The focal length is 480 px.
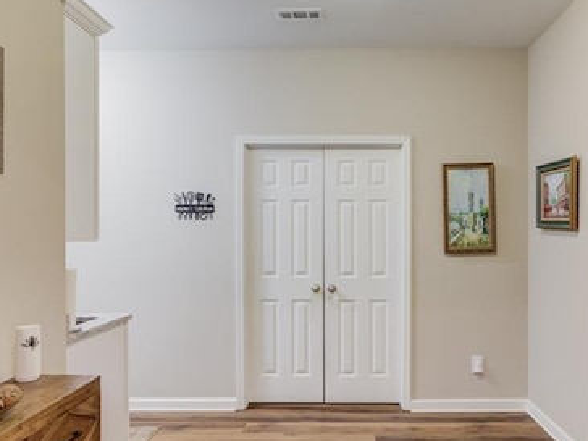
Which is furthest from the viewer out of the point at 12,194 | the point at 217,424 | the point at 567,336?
the point at 217,424

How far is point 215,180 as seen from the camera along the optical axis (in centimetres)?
367

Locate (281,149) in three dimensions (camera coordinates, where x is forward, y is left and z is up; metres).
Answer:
(3.70, 0.08, 0.54)

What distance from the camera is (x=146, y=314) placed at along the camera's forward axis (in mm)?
3706

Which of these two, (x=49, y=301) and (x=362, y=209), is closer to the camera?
(x=49, y=301)

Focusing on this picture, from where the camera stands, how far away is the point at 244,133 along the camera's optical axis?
12.0 feet

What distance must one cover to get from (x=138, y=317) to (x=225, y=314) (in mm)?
649

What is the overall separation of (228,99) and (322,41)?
812mm

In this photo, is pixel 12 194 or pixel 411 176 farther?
pixel 411 176

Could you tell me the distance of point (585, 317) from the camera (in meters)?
2.52

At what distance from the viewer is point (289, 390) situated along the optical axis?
3673mm

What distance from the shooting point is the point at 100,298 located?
147 inches

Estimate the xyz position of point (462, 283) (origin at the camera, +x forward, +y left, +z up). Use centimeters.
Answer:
(345, -127, -47)

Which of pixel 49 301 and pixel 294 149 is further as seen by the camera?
pixel 294 149

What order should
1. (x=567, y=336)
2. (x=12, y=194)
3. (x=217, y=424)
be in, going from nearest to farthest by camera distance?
(x=12, y=194), (x=567, y=336), (x=217, y=424)

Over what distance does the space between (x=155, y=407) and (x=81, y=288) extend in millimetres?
1051

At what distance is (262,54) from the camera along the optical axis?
11.9 feet

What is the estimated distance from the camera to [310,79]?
3.60 meters

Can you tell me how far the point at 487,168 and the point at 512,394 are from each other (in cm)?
169

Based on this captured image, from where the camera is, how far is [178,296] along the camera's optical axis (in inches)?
145

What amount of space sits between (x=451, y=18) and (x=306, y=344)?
251 centimetres

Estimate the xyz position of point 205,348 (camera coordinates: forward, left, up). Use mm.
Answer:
(3654, 642, -960)

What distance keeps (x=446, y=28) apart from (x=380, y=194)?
1237 millimetres
